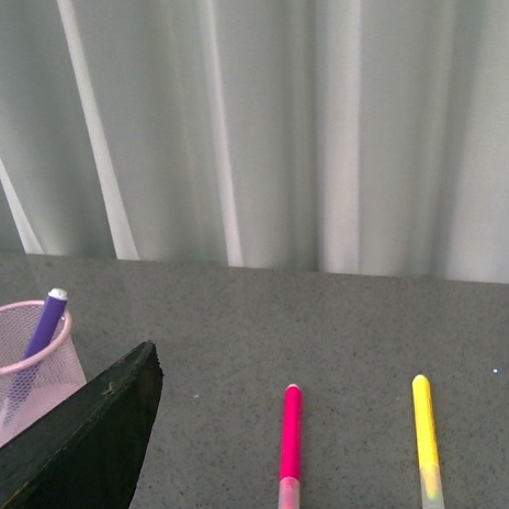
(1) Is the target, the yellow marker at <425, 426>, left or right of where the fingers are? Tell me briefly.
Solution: Easy: right.
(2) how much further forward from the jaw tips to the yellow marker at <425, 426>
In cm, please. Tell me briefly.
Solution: 19.7cm or so.
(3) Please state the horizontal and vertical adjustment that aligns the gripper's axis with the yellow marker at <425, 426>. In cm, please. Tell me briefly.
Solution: It's 8.4cm right and 24.9cm down.
